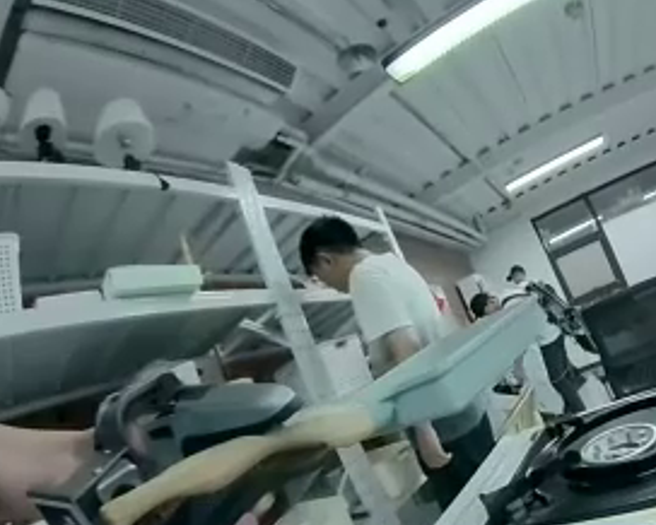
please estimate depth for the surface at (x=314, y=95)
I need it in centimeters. 246.9 cm
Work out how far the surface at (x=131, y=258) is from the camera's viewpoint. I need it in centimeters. 147.7 cm
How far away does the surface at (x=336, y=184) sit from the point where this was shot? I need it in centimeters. 283.2 cm
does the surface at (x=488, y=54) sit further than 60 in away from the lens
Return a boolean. True
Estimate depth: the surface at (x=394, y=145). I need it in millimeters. 3201 mm
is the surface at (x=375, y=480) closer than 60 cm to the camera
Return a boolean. False
